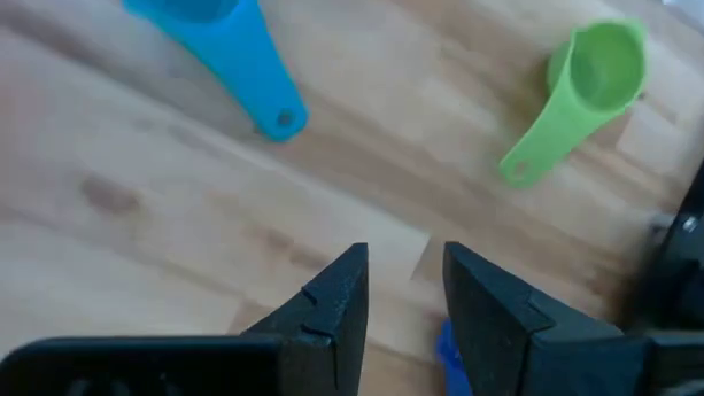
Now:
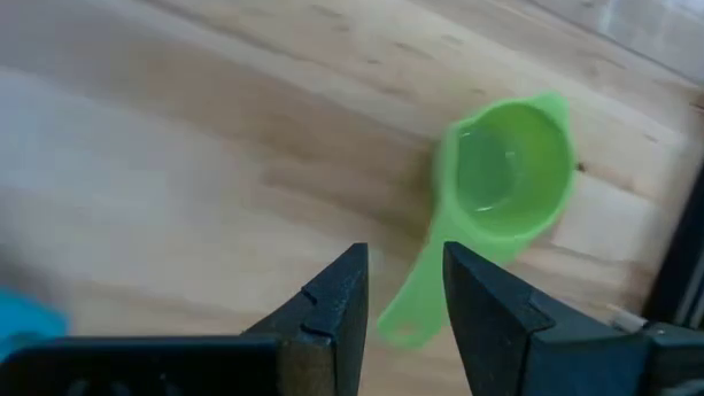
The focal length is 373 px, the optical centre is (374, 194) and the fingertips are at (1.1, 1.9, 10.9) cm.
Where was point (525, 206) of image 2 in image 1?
[607, 99]
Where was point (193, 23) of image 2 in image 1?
out of view
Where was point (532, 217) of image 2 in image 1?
[613, 107]
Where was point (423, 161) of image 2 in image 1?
[540, 65]
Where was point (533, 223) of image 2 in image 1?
[612, 107]
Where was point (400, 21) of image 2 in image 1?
out of view
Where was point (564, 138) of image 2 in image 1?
[642, 53]
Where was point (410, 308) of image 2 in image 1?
[527, 150]
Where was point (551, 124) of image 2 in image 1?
[635, 43]
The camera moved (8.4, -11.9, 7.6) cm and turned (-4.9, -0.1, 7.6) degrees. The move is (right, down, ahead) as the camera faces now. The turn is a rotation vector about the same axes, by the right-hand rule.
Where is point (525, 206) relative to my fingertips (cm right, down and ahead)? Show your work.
Same point in image 1: (607, 99)
Lens distortion: small
Corrected for the turn = (607, 99) rotated by (4.9, 0.1, -7.6) degrees = (598, 33)
Shift in y = 33 − 206 = -173 px
Pixels from centre = 33 − 194 = -161 px
Depth = (focal length × move down − pixels from centre × move ahead) ÷ shift = (373 × (-11.9) − (-161) × 7.6) ÷ (-173) = (-4438.7 − (-1223.6)) ÷ (-173) = -3215.1 ÷ (-173) = 18.6 cm
Right of the camera = (x − centre x) × depth ÷ focal length = (525 − 374) × 18.6 ÷ 373 = 7.5 cm
Down from the camera = (y − centre y) × depth ÷ focal length = (206 − 194) × 18.6 ÷ 373 = 0.6 cm
Offset = (right, down, depth) − fingertips = (7.5, 0.6, 18.6) − (1.1, 1.9, 10.9) = (6.4, -1.3, 7.7) cm
Between the fingers? no
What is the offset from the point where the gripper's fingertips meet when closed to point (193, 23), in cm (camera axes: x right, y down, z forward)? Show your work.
Same point in image 1: out of view, so can't triangulate
Estimated depth ≈ 15.8 cm
Right of the camera = (x − centre x) × depth ÷ focal length = (193 − 374) × 15.8 ÷ 373 = -7.7 cm
Down from the camera = (y − centre y) × depth ÷ focal length = (23 − 194) × 15.8 ÷ 373 = -7.2 cm
Offset = (right, down, depth) − fingertips = (-7.7, -7.2, 15.8) − (1.1, 1.9, 10.9) = (-8.8, -9.1, 4.9) cm
Between the fingers? no
